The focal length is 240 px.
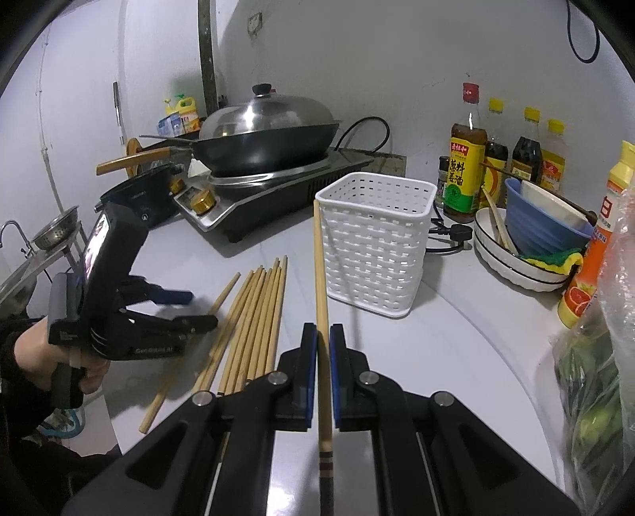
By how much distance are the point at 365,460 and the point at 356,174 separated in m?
0.281

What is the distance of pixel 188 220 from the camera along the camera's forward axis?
508 mm

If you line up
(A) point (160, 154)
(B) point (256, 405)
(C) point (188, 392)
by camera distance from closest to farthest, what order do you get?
1. (B) point (256, 405)
2. (C) point (188, 392)
3. (A) point (160, 154)

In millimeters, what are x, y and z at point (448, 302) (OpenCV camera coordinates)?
(146, 43, 250)

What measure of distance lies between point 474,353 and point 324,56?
0.775m

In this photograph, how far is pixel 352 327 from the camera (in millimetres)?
238

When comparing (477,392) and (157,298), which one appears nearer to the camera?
(477,392)

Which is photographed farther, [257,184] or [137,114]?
[137,114]

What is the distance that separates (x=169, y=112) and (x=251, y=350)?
1127 millimetres

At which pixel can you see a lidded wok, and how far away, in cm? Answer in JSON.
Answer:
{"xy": [270, 135], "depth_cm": 34.4}

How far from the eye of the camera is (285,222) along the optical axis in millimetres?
436

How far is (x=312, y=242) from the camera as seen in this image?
375mm

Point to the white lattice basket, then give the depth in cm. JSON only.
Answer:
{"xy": [377, 246], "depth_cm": 20.3}

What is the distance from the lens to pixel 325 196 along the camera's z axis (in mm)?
226

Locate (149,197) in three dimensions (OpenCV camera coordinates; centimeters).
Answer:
(-41.1, -16.4, 46.2)

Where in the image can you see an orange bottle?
(603, 238)

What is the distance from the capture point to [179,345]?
0.565 feet

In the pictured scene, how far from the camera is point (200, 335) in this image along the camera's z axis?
0.237 metres

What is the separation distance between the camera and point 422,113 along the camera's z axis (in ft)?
1.466

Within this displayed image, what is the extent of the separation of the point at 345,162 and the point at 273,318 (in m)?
0.362
